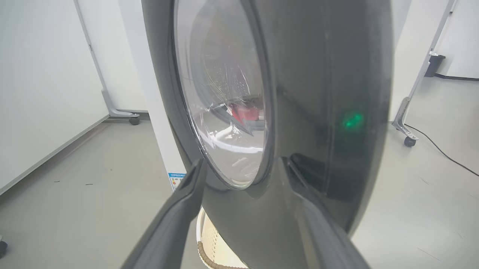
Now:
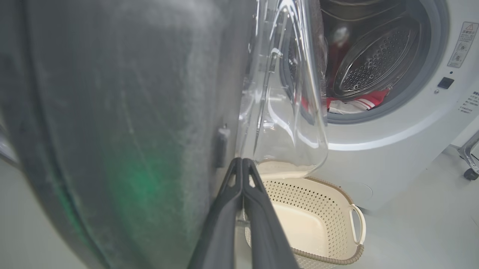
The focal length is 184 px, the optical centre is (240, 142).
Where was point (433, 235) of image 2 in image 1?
[396, 206]
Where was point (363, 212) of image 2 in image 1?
hidden
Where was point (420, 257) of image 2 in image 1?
[391, 232]
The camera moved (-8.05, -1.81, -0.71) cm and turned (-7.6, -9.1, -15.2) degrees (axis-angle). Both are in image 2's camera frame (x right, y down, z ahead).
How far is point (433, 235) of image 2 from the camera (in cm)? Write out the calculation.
In image 1: (396, 206)
Lens distortion: too large to triangulate
Depth by eye ≈ 62.0 cm
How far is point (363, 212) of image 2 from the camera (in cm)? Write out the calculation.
In image 1: hidden, so can't triangulate
Depth by eye ≈ 58.0 cm
